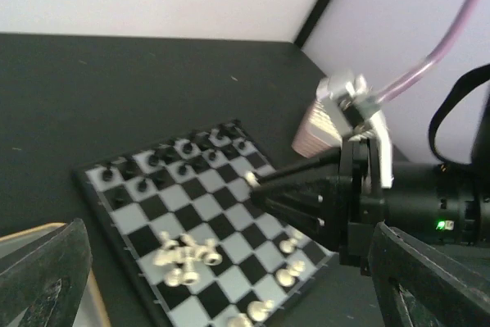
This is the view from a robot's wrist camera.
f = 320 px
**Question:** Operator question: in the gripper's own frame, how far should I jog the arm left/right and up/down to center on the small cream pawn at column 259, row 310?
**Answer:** right: 3 centimeters, down: 25 centimeters

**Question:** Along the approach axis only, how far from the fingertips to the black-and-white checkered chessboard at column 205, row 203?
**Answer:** 27 centimeters

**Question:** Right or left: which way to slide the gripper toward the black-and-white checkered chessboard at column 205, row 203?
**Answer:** left

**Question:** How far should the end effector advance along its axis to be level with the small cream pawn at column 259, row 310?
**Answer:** 16 centimeters

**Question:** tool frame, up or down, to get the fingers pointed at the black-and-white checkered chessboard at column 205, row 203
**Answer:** down

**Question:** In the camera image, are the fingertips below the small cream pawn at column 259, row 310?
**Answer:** no

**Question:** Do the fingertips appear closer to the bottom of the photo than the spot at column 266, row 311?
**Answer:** no

